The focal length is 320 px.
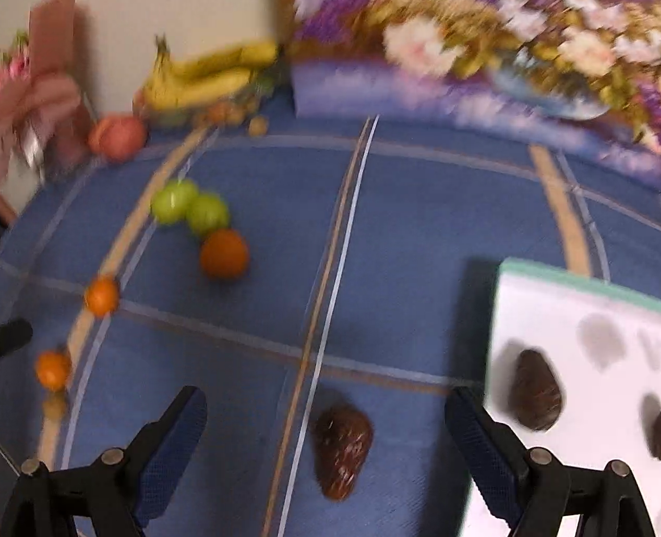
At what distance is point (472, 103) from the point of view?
311 millimetres

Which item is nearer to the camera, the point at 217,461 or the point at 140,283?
the point at 217,461

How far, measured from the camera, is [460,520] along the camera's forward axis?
135mm

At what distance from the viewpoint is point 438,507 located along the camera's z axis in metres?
0.144

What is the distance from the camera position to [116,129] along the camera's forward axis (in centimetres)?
35.9

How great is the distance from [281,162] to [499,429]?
309mm

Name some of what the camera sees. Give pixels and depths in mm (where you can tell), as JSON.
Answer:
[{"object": "flower painting", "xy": [507, 49]}, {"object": "dark brown avocado", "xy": [343, 453], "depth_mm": 150}, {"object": "white tray", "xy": [611, 309]}]

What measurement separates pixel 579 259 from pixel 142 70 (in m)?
0.679

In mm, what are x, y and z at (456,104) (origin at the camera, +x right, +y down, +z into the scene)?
(146, -195, 318)

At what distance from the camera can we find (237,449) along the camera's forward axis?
177 millimetres

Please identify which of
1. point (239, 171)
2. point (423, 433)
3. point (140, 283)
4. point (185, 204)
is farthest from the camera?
point (239, 171)

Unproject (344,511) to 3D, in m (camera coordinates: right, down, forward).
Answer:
(0.009, 0.143, 0.150)

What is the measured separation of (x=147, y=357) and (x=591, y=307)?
359mm

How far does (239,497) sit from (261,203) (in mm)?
244

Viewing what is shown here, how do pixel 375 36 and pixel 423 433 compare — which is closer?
pixel 423 433

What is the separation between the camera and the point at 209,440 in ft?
0.591

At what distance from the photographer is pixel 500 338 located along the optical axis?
196 mm

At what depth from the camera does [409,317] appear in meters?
0.215
